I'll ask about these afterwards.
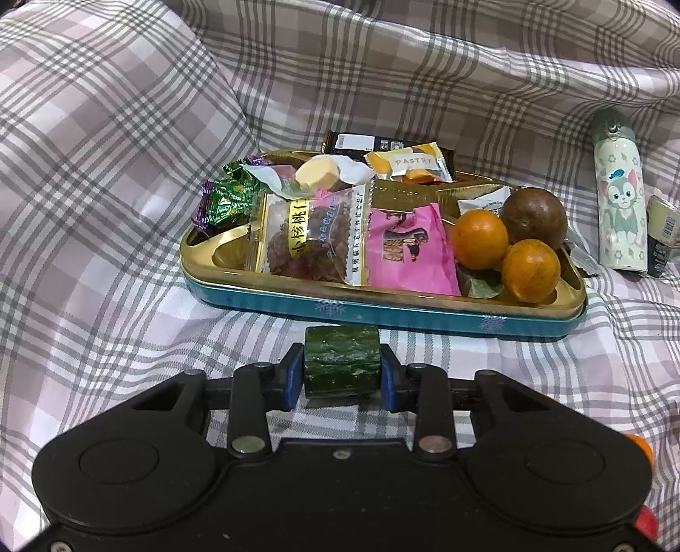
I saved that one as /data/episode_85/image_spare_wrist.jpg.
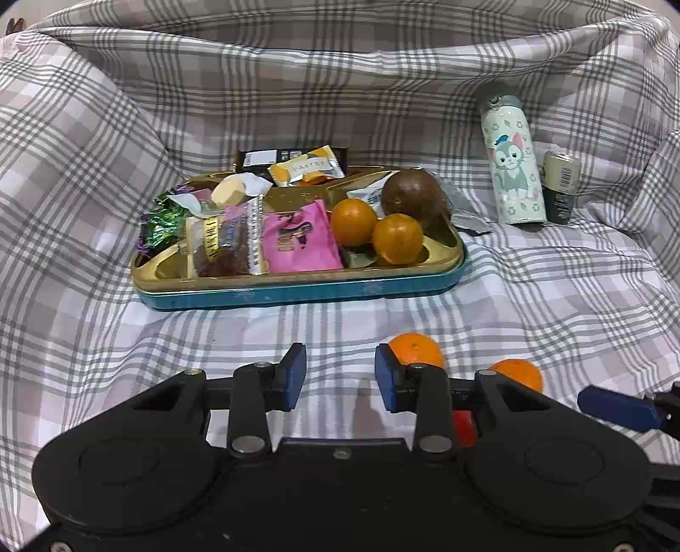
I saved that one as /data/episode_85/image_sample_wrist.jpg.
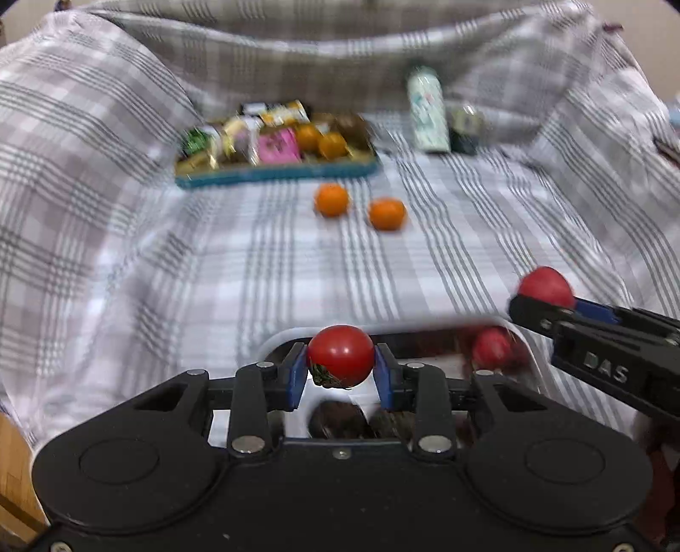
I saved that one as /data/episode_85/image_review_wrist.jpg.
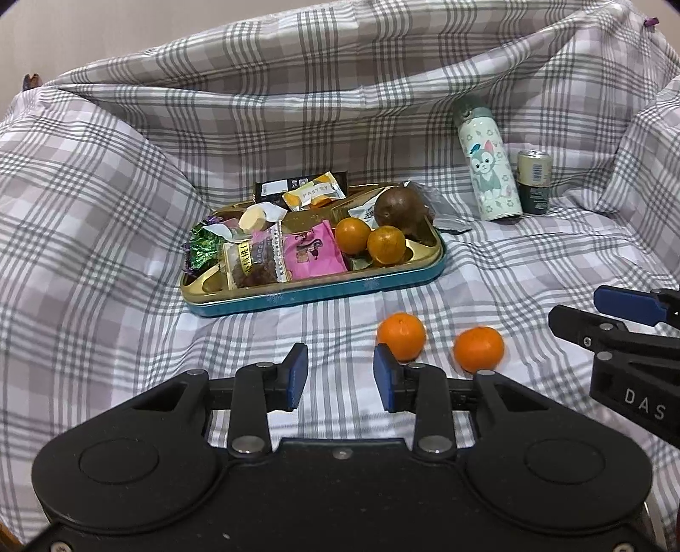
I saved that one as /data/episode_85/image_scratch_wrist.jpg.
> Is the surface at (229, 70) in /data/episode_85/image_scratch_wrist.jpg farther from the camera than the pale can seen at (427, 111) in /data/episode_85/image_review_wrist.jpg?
nope
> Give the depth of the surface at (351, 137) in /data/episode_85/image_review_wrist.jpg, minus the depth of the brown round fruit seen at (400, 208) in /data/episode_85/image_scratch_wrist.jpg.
10.2 cm
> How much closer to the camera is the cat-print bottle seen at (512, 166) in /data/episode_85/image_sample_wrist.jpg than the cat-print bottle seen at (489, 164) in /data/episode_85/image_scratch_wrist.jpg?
6.6 cm
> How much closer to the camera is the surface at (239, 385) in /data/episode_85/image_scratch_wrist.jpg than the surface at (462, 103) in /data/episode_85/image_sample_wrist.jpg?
27.3 cm
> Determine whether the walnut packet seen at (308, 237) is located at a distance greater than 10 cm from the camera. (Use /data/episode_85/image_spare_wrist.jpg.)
yep
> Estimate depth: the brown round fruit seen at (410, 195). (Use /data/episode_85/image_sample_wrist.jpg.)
around 27.3 cm
